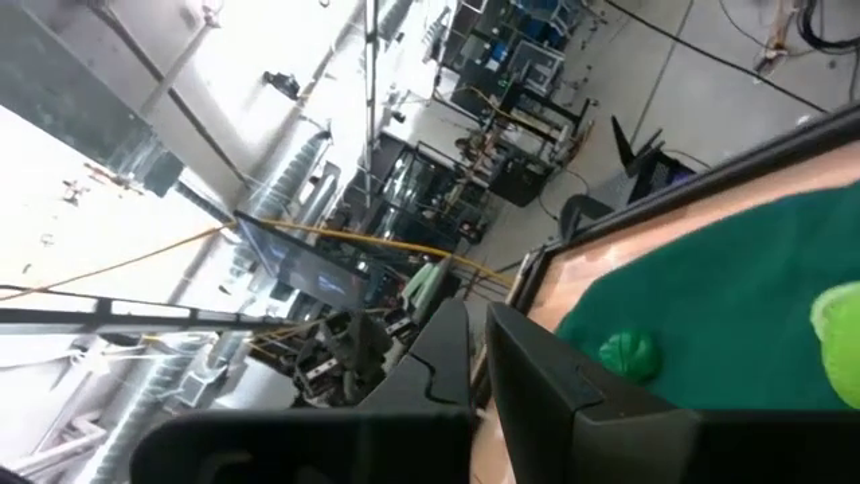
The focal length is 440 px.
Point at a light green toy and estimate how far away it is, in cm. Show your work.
Pixel: (835, 317)
Opposite edges: (835, 288), (835, 390)
Apparent span = 390 − 288 = 102 px
Real span ≈ 5.2 cm
Distance from the camera = focal length × real span ÷ apparent span = 440 × 5.2 ÷ 102 = 22.4 cm
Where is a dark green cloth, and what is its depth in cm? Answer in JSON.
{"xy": [718, 293], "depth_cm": 35.1}
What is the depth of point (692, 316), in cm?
36.7
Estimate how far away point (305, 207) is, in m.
4.448
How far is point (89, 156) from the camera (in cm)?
209.6
